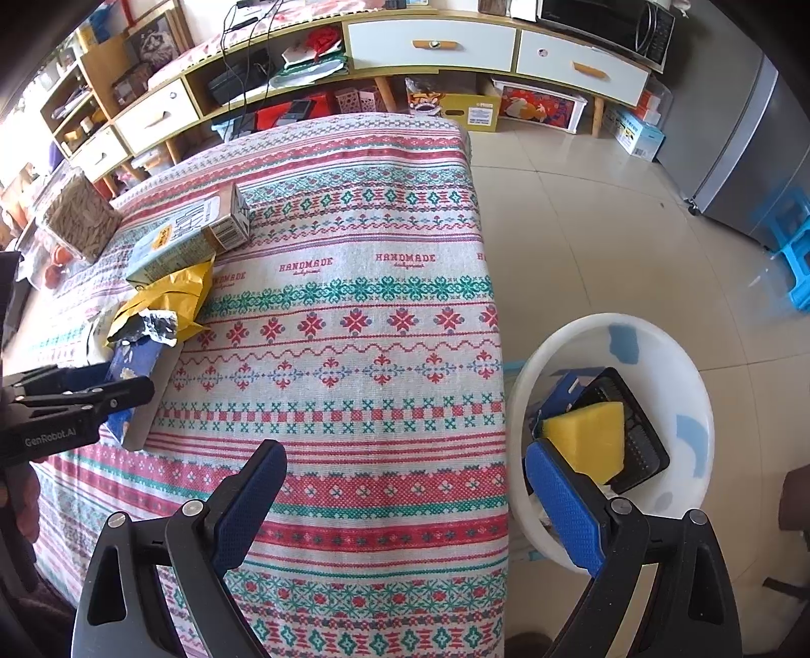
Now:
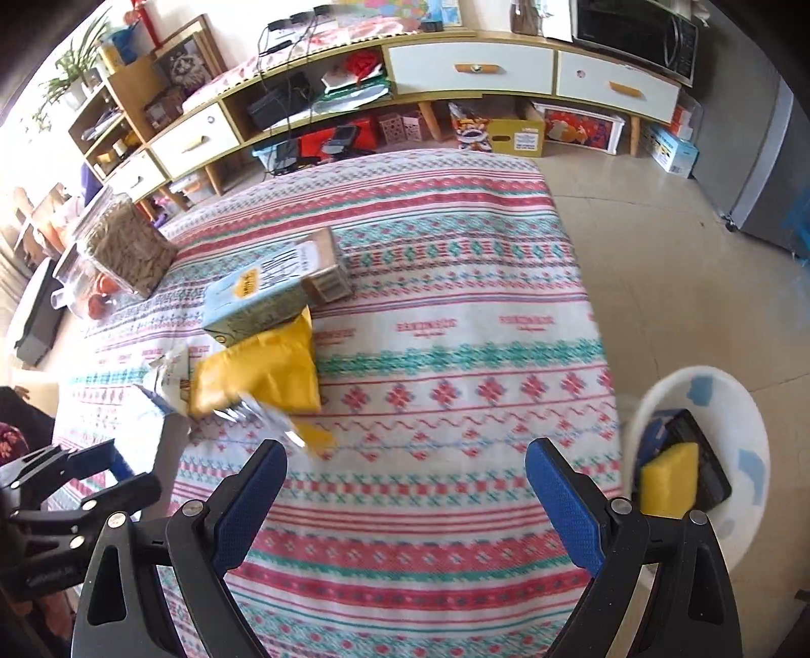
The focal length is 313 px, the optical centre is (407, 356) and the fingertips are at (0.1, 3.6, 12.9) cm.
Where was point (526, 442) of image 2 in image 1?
[387, 373]
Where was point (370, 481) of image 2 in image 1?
[240, 409]
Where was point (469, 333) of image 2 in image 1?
[342, 270]
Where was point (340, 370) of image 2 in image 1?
[228, 308]
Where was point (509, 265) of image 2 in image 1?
[399, 209]
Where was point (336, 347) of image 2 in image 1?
[229, 289]
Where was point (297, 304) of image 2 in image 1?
[200, 253]
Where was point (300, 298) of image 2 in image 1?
[202, 246]
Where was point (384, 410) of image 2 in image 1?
[258, 342]
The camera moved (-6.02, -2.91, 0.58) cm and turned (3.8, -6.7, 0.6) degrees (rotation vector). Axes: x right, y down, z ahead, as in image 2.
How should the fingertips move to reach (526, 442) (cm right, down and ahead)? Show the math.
Same point in image 1: (387, 373)
Lens distortion: too large to triangulate
Depth by eye ≈ 17.0 cm
Right of the camera ≈ 7.0 cm
Down from the camera ≈ 5.1 cm
Offset = (right, down, depth) - fingertips = (7.0, 5.1, 17.0) - (0.1, 3.6, 12.9) = (6.9, 1.5, 4.1) cm
Between the fingers? no
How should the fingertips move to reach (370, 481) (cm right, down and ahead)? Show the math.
Same point in image 1: (240, 409)
Lens distortion: too large to triangulate
Depth by eye ≈ 17.4 cm
Right of the camera ≈ -2.2 cm
Down from the camera ≈ 7.4 cm
Offset = (right, down, depth) - fingertips = (-2.2, 7.4, 17.4) - (0.1, 3.6, 12.9) = (-2.3, 3.8, 4.5) cm
Between the fingers? no
